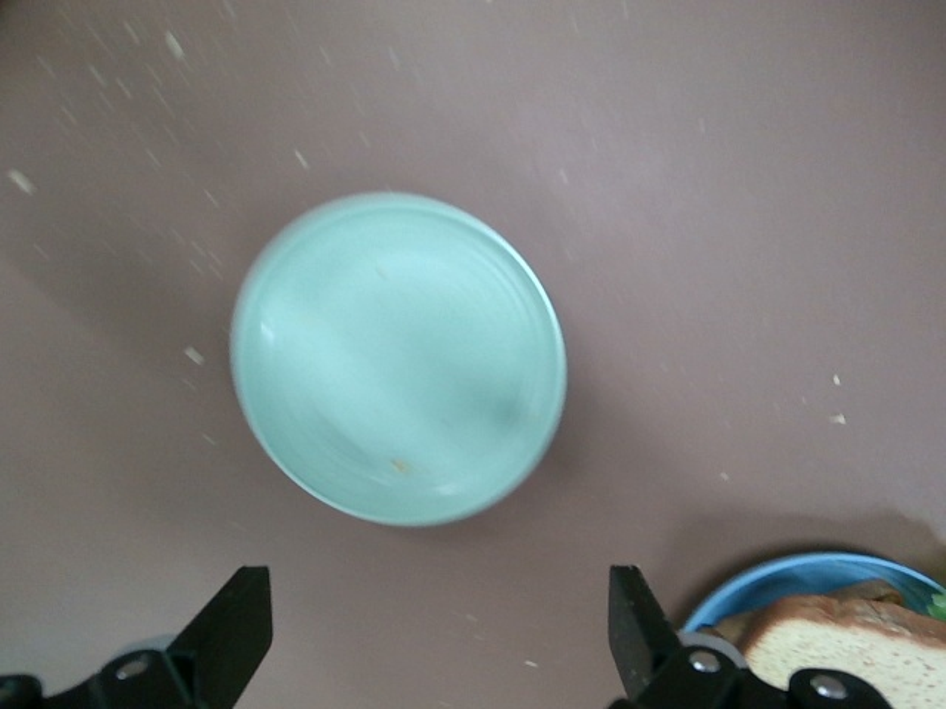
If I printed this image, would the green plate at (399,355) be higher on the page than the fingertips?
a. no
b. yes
b
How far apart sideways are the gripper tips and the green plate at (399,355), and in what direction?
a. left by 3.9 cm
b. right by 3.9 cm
a
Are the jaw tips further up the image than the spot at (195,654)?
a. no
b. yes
b
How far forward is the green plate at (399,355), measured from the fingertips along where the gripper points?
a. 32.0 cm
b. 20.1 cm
b
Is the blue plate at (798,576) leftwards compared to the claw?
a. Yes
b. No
b
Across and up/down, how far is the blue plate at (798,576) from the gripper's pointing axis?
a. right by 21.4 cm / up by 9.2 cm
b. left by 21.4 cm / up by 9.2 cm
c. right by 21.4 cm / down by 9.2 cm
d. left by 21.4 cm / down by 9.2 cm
c
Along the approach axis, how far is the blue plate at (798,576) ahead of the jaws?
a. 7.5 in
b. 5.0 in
a
